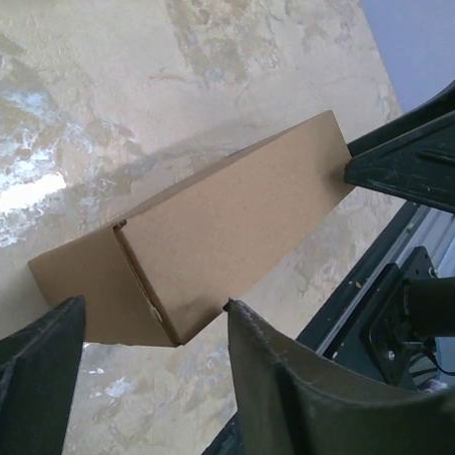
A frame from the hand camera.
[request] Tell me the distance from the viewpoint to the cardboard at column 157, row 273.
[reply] About 13.6 cm from the camera.
